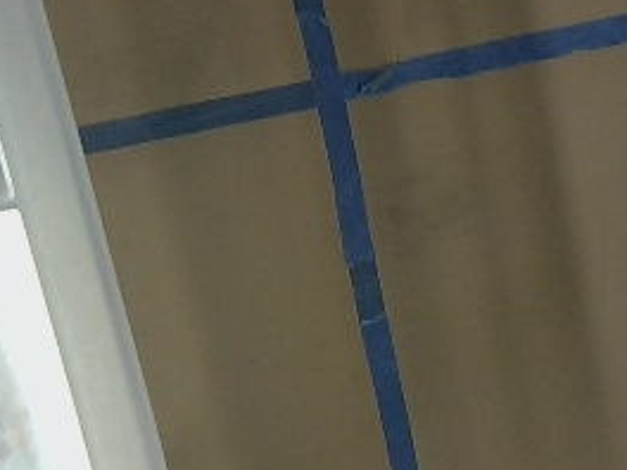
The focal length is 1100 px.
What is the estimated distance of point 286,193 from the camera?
387 millimetres

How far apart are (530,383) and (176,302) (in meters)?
0.132

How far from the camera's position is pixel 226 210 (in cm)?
38.8

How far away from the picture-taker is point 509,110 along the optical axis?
37.8cm

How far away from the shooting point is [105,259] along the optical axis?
0.214 m

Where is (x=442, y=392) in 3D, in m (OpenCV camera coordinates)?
(0.047, 0.058, 0.405)

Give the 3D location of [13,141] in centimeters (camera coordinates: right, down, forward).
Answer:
(-5.6, -1.8, 20.8)

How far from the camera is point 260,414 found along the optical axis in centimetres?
40.8

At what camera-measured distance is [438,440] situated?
409 mm

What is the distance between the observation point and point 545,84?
37.5 cm

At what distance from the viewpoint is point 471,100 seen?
14.85 inches

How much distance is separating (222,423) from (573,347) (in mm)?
131

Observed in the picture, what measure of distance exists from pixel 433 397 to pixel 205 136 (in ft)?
0.414

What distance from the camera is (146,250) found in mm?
393

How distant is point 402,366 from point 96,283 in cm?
20.8

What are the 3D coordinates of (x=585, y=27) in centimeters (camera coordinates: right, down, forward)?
(9.2, -7.1, 37.0)

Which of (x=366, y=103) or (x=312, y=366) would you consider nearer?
(x=366, y=103)

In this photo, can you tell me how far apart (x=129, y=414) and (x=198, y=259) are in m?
0.184

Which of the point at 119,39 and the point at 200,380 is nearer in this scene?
the point at 119,39

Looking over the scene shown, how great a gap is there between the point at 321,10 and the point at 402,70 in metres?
0.034

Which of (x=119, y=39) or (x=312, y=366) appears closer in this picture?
(x=119, y=39)
